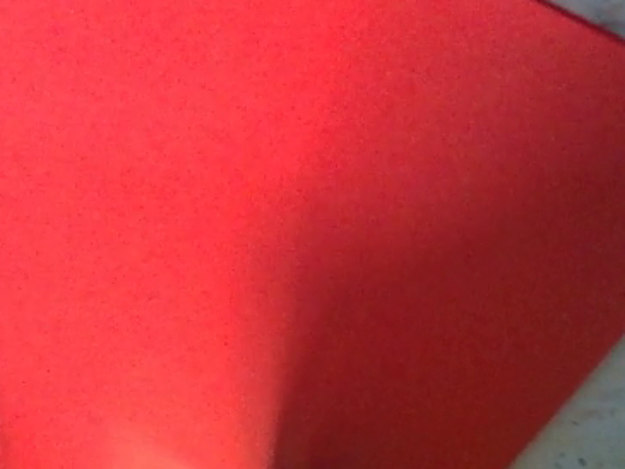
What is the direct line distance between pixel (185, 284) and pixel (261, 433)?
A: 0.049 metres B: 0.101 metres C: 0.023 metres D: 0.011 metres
C: 0.023 metres

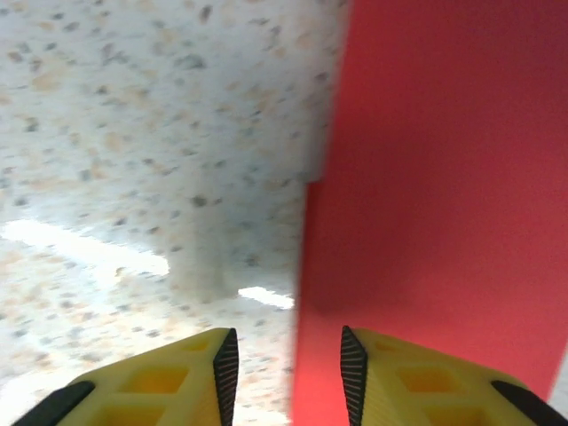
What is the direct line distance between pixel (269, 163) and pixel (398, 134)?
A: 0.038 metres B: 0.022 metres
A: 0.038 metres

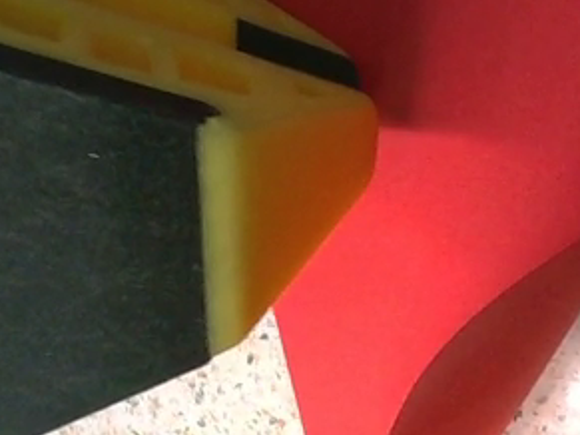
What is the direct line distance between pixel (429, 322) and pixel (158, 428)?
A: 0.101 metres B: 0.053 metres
A: 0.101 metres

